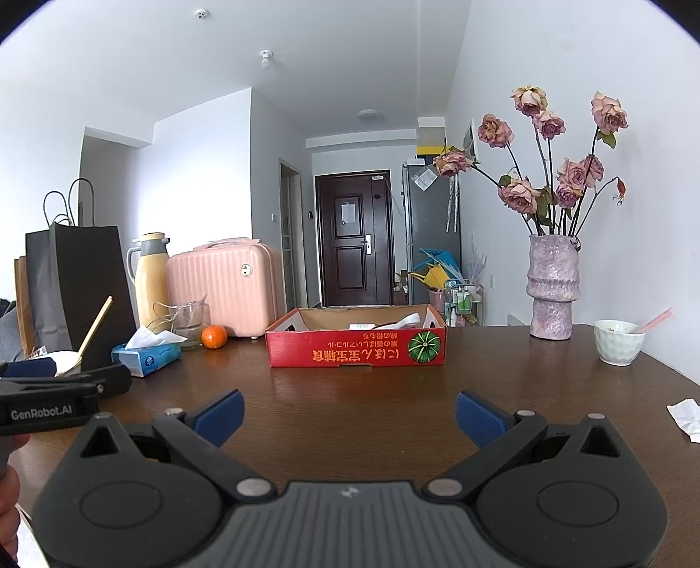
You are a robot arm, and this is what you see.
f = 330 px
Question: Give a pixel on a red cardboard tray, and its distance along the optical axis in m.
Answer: x=357, y=349, 0.56m

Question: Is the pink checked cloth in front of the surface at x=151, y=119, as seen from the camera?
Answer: This photo doesn't show any pink checked cloth.

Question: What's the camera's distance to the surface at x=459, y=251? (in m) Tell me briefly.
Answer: Roughly 3.05m from the viewpoint.

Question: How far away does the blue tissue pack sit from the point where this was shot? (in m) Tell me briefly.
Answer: Around 0.54m.

